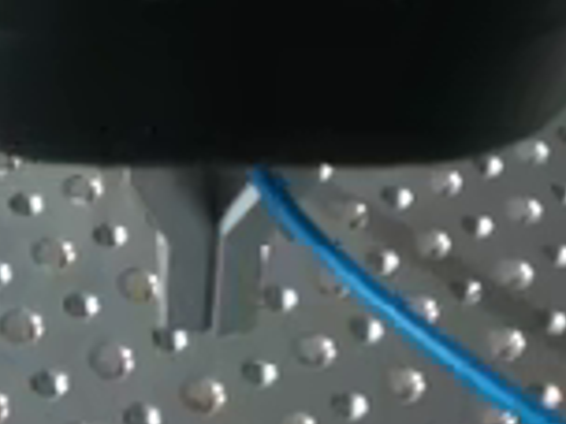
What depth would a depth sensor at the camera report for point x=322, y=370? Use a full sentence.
The distance from the camera to point x=322, y=370 is 244 millimetres.

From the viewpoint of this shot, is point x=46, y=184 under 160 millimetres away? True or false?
False.

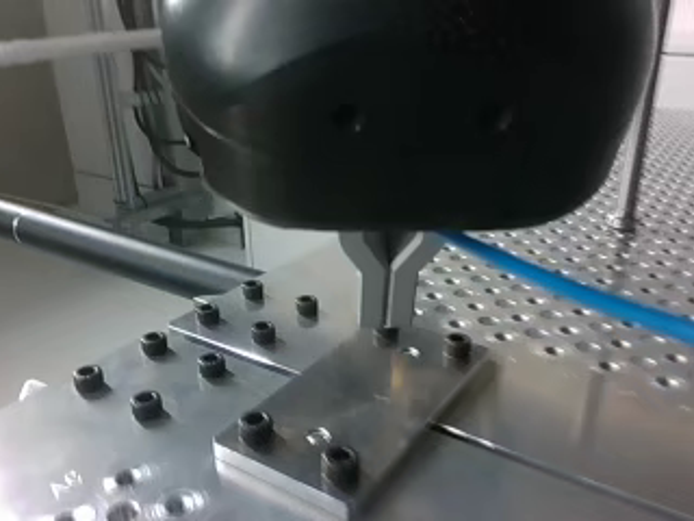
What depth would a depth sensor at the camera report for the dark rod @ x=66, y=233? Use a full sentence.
The distance from the camera to the dark rod @ x=66, y=233 is 465 millimetres.

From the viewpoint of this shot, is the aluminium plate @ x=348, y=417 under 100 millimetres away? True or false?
False.

